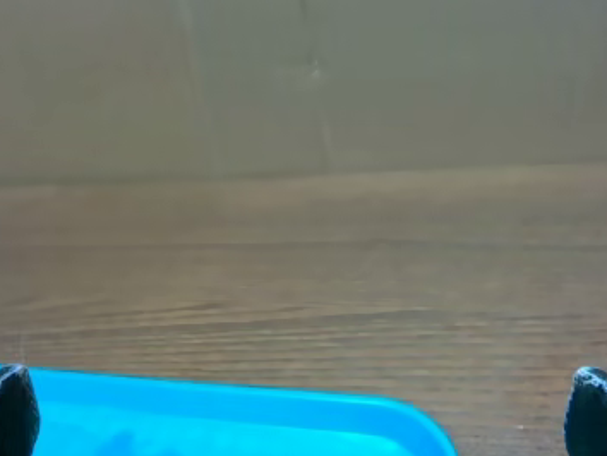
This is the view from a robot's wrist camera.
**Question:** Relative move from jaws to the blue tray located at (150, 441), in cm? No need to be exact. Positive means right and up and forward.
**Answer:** -9, -20, 17

